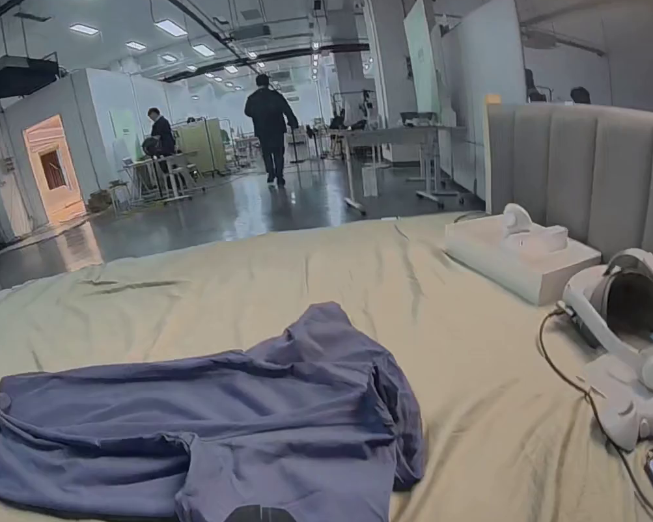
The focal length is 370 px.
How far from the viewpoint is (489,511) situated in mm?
257

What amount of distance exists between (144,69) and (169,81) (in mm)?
607

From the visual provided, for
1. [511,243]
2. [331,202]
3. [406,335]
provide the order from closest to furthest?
[406,335], [511,243], [331,202]

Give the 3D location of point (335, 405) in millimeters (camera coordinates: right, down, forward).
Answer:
(13, 156, 384)

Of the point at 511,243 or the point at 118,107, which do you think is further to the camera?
the point at 118,107

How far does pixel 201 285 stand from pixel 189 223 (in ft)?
11.346

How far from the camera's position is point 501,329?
53.5 centimetres

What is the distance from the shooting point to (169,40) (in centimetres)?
630.0

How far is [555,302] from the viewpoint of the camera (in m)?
0.602

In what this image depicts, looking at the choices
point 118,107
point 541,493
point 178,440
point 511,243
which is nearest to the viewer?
point 541,493

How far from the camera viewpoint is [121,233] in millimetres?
4165

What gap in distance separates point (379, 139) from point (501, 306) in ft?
9.367

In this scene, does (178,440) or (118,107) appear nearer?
(178,440)

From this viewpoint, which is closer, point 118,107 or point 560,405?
point 560,405

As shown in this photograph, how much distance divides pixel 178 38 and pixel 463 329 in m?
7.980

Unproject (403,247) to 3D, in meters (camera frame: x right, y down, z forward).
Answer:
(0.187, -0.036, 0.900)

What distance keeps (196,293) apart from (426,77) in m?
3.997

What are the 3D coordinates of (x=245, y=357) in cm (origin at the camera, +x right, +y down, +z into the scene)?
(-10.7, 12.8, 47.4)

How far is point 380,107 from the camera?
19.716ft

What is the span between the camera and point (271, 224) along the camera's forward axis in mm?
3383

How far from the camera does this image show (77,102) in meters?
5.776

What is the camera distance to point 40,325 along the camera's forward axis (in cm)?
69.4

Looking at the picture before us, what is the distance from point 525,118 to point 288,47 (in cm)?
713.2
